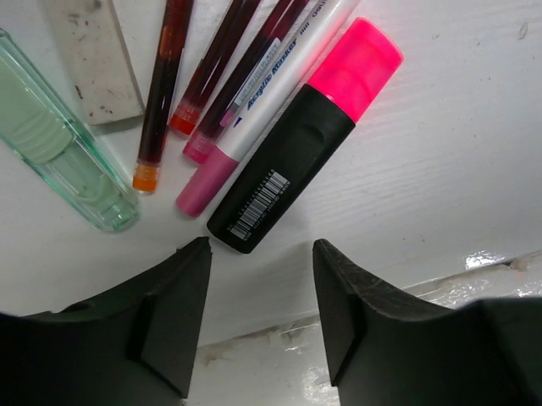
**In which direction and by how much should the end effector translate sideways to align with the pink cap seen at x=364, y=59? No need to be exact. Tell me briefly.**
Approximately 4 cm to the right.

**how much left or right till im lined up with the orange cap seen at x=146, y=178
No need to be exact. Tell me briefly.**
5 cm to the left.

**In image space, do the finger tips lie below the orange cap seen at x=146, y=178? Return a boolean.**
True.

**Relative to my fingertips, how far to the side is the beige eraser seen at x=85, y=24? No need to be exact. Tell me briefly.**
6 cm to the left.

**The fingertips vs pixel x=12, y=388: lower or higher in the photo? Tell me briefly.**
In the photo, the fingertips appear higher than pixel x=12, y=388.

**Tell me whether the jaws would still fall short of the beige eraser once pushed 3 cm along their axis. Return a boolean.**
true

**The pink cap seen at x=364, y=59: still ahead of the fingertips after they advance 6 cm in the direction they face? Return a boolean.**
false

